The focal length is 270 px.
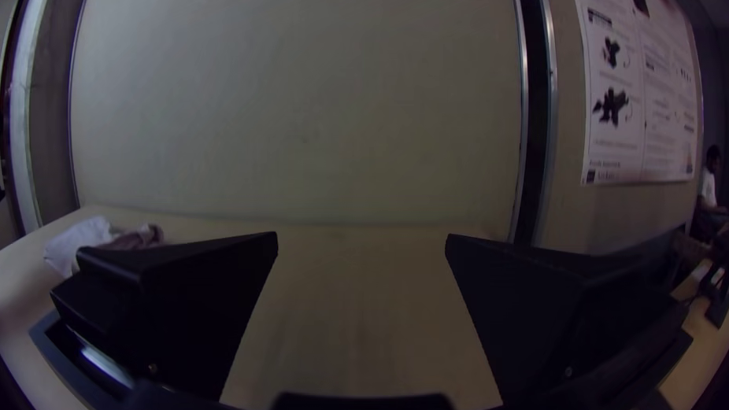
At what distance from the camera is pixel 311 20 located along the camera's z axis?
470 millimetres

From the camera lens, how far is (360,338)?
0.277m

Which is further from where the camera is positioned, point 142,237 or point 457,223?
point 457,223

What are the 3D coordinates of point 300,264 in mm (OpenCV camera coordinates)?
(-103, 99, 424)

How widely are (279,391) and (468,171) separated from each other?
536 millimetres

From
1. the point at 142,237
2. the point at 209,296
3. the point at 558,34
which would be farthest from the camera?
the point at 558,34

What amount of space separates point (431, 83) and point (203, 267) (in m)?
0.552

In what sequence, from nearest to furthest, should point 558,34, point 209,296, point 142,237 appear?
point 209,296 → point 142,237 → point 558,34

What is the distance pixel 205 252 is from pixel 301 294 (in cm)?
31.1

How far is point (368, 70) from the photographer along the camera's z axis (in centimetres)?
50.3

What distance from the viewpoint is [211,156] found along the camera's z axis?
0.562m

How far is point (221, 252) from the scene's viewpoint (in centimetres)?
7.0

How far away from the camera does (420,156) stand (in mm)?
555

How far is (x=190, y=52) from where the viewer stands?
48.3cm

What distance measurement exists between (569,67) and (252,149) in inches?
31.34

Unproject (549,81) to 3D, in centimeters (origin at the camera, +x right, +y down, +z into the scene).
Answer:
(44.4, -27.6, 48.0)

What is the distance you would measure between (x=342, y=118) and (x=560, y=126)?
52.2 cm

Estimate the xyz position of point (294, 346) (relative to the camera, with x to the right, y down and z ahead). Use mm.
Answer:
(-75, 156, 258)

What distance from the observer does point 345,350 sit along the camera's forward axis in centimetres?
25.9

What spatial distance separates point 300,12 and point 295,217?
18.14 inches

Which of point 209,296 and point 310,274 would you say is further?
point 310,274

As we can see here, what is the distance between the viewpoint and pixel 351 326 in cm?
29.6
